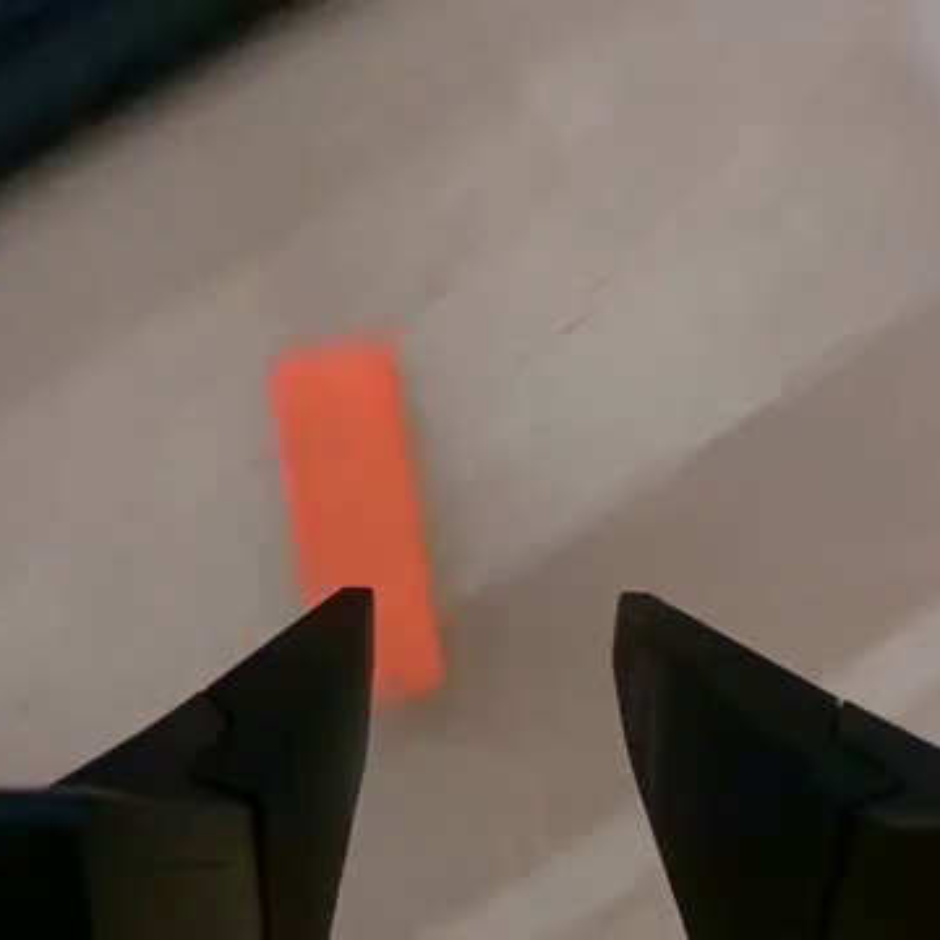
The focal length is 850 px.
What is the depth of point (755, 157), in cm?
14.9
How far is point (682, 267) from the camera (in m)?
0.149
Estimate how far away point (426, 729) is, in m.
0.147
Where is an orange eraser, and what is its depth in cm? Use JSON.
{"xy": [338, 395], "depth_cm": 14.3}
